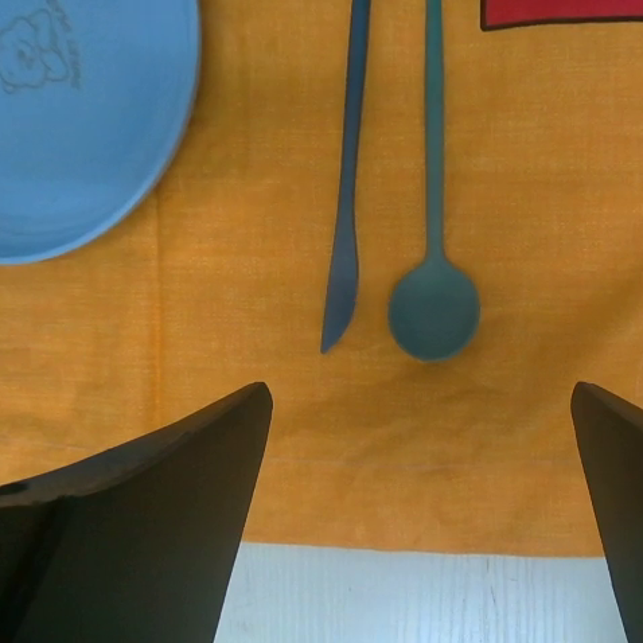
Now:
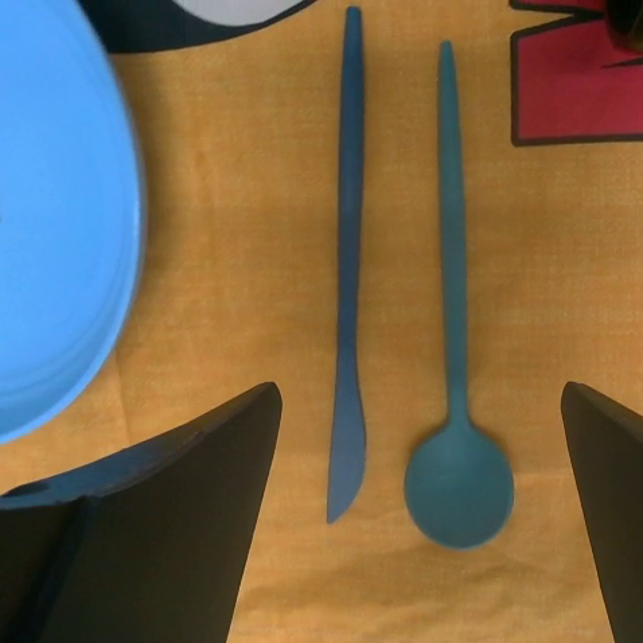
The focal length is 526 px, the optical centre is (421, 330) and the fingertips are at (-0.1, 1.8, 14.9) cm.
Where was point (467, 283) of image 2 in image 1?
[445, 138]
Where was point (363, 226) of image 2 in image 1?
[365, 94]
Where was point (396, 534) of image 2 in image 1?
[379, 365]
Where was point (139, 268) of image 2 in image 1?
[184, 126]
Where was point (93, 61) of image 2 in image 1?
out of view
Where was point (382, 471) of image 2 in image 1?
[370, 306]
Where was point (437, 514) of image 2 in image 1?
[415, 336]
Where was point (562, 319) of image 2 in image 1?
[519, 167]
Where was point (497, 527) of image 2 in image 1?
[465, 346]
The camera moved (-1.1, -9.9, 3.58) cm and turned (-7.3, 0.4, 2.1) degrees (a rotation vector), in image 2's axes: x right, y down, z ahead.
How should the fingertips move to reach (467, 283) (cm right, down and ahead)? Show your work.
Match in image 1: (445, 138)
Lens distortion: small
Corrected for the turn = (445, 138) rotated by (7.3, -0.4, -2.1) degrees = (434, 57)
Disparity in y = 57 - 283 = -226 px
Pixels from centre = 57 - 330 = -273 px
Depth = (focal length · move down - pixels from centre · move ahead) / disparity = (526 · (-9.9) - (-273) · 3.58) / (-226) = (-5207.4 - (-977.34)) / (-226) = -4230.06 / (-226) = 18.7 cm
Right of the camera = (x - centre x) · depth / focal length = (467 - 421) · 18.7 / 526 = 1.6 cm
Down from the camera = (y - centre y) · depth / focal length = (283 - 330) · 18.7 / 526 = -1.7 cm
Offset = (right, down, depth) - fingertips = (1.6, -1.7, 18.7) - (-0.1, 1.8, 14.9) = (1.7, -3.5, 3.8) cm
Between the fingers? no
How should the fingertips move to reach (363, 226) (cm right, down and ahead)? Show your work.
Match in image 1: (365, 94)
Lens distortion: small
Corrected for the turn = (365, 94) rotated by (7.3, -0.4, -2.1) degrees = (347, 10)
Disparity in y = 10 - 226 = -216 px
Pixels from centre = 10 - 330 = -320 px
Depth = (focal length · move down - pixels from centre · move ahead) / disparity = (526 · (-9.9) - (-320) · 3.58) / (-216) = (-5207.4 - (-1145.6)) / (-216) = -4061.8 / (-216) = 18.8 cm
Right of the camera = (x - centre x) · depth / focal length = (363 - 421) · 18.8 / 526 = -2.1 cm
Down from the camera = (y - centre y) · depth / focal length = (226 - 330) · 18.8 / 526 = -3.7 cm
Offset = (right, down, depth) - fingertips = (-2.1, -3.7, 18.8) - (-0.1, 1.8, 14.9) = (-2.0, -5.5, 3.9) cm
Between the fingers? no
